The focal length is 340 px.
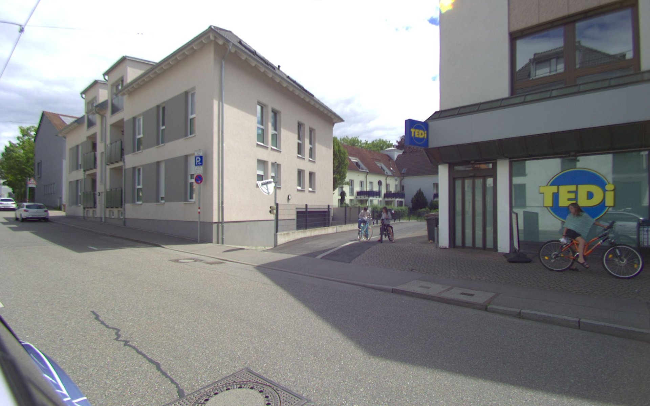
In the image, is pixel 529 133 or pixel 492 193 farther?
pixel 492 193

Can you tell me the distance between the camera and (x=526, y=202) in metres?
8.90

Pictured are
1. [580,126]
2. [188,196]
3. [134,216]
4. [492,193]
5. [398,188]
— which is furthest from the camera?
[398,188]

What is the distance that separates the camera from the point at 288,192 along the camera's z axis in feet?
64.4

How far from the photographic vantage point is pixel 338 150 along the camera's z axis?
37.7 m

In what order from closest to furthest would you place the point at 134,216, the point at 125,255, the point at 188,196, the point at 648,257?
1. the point at 648,257
2. the point at 125,255
3. the point at 188,196
4. the point at 134,216

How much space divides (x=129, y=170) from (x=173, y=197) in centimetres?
615

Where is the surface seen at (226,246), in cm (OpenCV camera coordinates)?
(-374, 174, 1360)

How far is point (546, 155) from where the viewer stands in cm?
857

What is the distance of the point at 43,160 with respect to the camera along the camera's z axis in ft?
161

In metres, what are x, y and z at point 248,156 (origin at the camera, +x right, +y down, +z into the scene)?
(-3.41, -2.09, 16.14)

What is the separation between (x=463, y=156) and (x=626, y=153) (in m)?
3.40

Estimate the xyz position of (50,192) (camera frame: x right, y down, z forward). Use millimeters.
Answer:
(-37028, -1248, 46369)

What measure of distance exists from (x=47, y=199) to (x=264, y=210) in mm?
45924

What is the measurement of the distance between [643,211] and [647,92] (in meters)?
2.51

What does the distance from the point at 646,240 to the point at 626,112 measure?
2549 millimetres

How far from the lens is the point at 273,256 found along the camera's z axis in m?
10.3

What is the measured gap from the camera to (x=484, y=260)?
8.43 m

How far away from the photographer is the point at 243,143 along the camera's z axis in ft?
52.0

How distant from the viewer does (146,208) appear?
728 inches

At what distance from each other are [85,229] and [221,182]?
11596mm

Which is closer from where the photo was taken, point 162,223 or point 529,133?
point 529,133

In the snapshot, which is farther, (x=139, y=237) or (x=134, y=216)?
(x=134, y=216)
